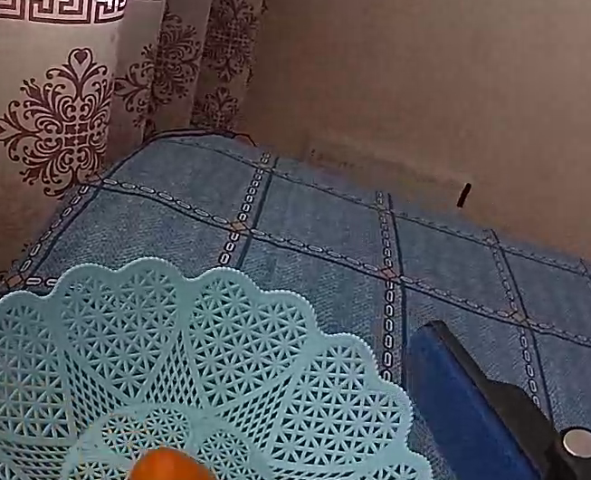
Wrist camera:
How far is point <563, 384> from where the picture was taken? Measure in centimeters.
40.4 centimeters or so.
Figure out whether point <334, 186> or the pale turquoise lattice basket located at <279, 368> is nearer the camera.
The pale turquoise lattice basket located at <279, 368>.
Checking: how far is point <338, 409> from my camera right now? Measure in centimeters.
Close to 28.8 centimeters.
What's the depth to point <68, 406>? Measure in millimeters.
It's about 257 millimeters away.
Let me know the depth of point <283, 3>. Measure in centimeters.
Roughly 117.9 centimeters from the viewpoint.
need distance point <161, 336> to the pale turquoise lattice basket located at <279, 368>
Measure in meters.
They're about 0.067 meters apart.
